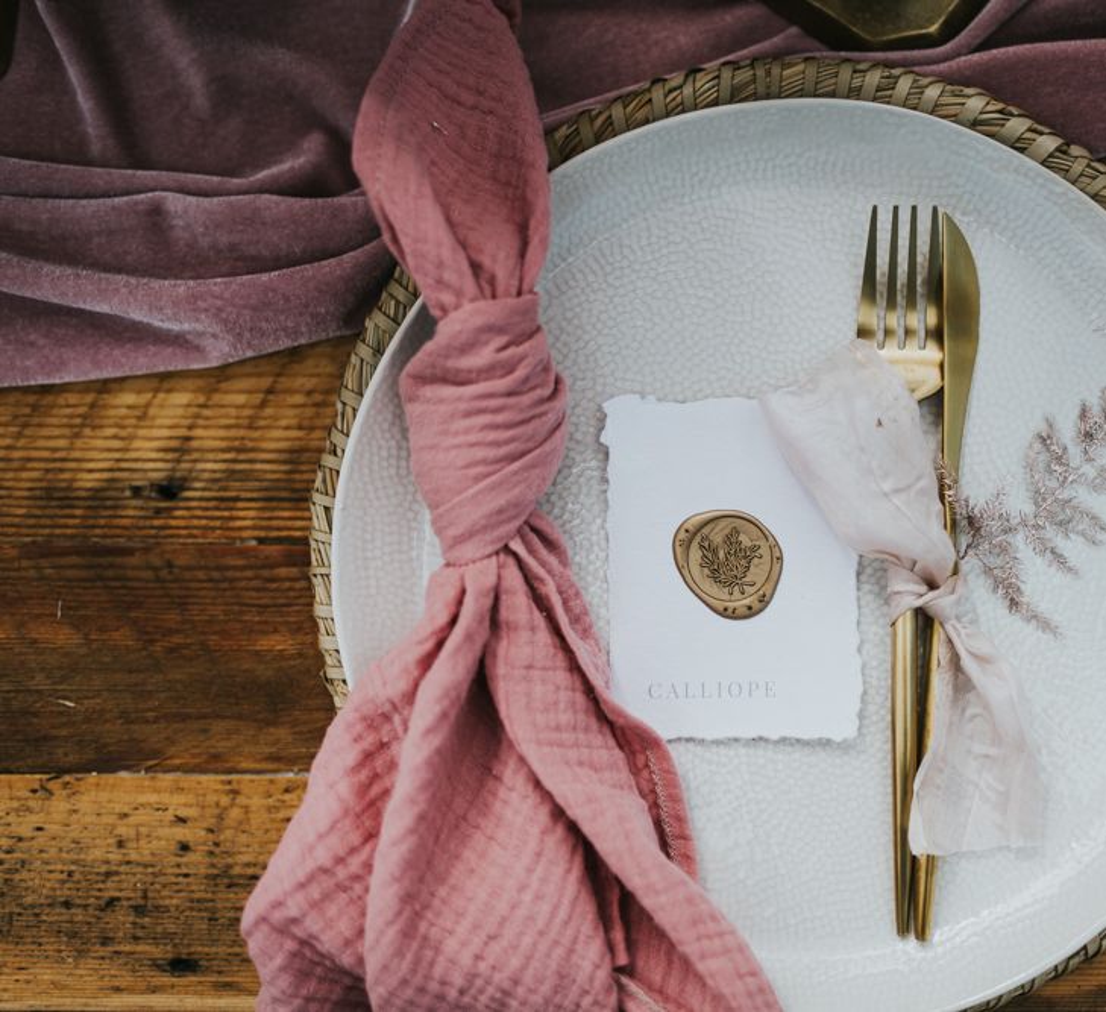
Prompt: Which of the gold fork and the white place card is the physically bigger object?
Response: the gold fork

Prompt: Give me the longest visible dimension of the gold knife.
Response: about 203 millimetres

Prompt: To pick up the gold wax seal, how wide is it across?
Response: about 28 millimetres

Prompt: How wide should I open the fingers to get around the white place card?
Response: about 70 millimetres

